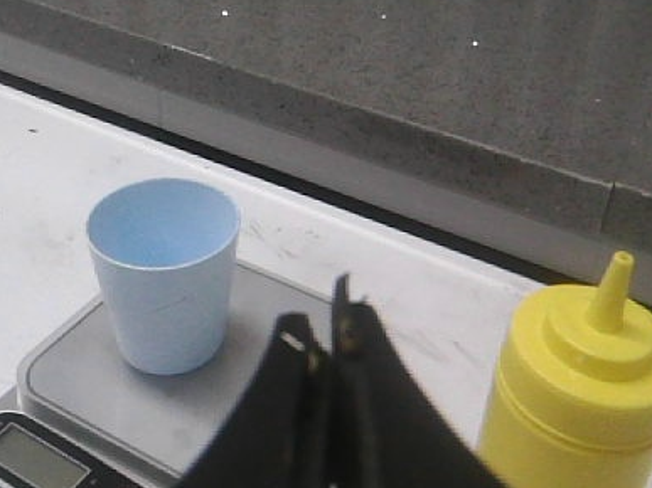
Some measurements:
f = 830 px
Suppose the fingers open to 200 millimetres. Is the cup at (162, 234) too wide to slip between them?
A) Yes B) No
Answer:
B
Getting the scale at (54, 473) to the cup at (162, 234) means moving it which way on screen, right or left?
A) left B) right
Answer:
B
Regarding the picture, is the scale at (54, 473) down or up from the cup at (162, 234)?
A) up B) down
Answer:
B
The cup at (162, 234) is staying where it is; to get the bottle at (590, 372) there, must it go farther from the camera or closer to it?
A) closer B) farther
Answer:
B
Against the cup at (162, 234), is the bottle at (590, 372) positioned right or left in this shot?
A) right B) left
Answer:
A
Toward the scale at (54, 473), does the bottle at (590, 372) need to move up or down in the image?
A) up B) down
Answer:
B
